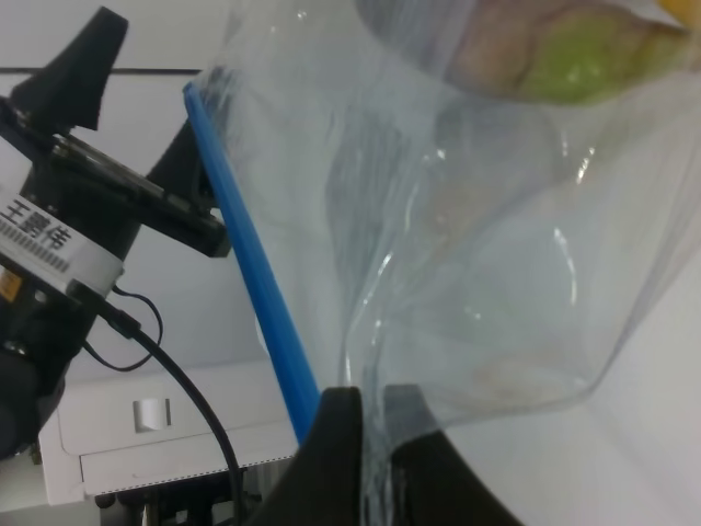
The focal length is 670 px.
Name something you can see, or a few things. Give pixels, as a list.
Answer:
- greenish produce (570, 60)

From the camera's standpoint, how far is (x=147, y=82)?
57.2cm

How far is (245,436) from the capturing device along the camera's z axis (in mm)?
1202

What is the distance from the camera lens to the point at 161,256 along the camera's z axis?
71.9 centimetres

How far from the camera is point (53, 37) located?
1.804 ft

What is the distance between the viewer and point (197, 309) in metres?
0.812

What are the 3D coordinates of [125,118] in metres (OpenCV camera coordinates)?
(-0.200, -0.128, 0.592)

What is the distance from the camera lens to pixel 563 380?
0.257 m

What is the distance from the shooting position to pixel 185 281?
0.763 metres

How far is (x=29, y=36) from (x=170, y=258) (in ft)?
0.856

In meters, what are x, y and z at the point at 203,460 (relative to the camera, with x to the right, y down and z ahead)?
(-0.279, 0.368, 1.254)

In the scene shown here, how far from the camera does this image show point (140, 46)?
0.551 m
